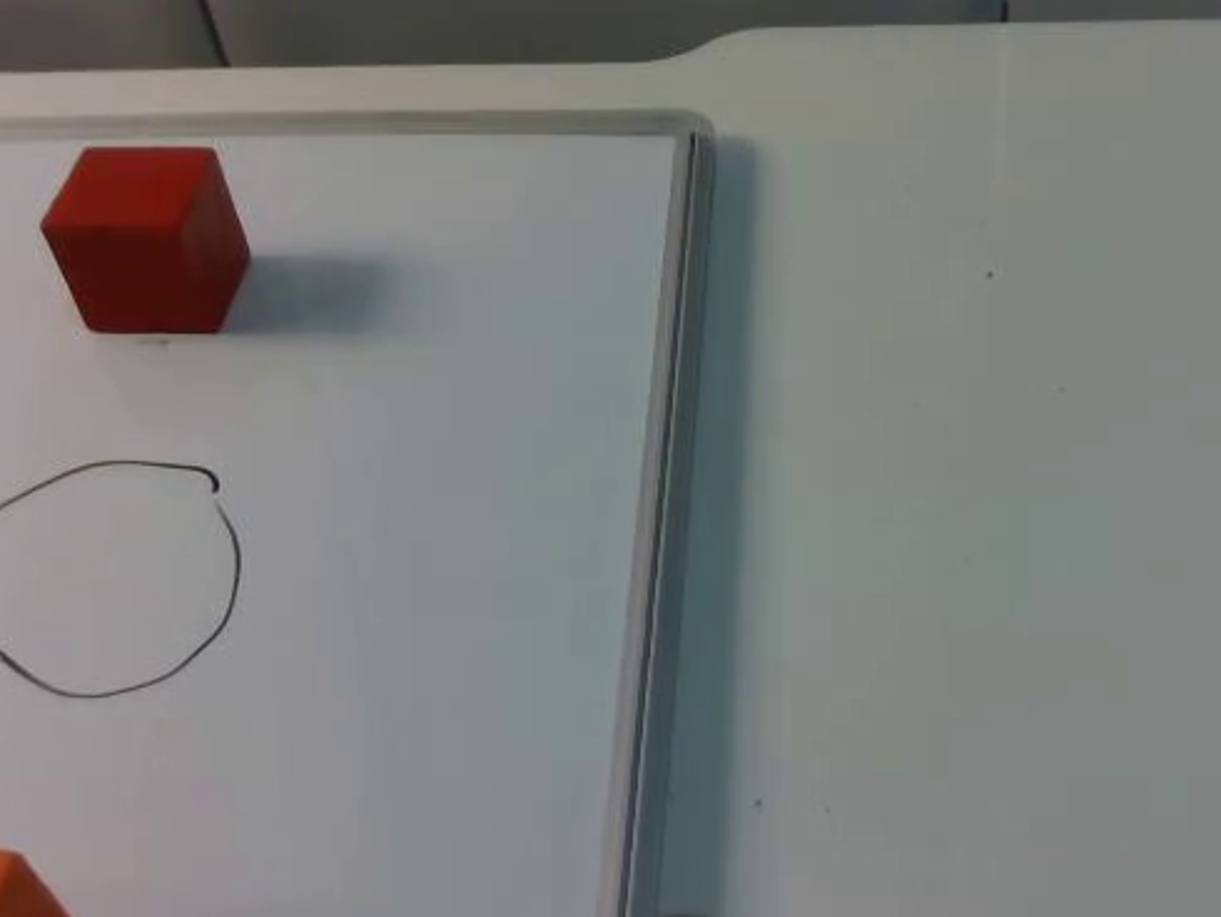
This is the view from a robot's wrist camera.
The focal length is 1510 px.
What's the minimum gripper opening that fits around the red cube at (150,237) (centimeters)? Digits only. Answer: 7.1
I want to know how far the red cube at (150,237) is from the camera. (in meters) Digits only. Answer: 0.542
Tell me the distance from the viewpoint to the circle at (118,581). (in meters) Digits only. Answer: 0.498
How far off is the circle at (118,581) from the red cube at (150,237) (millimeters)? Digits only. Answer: 131
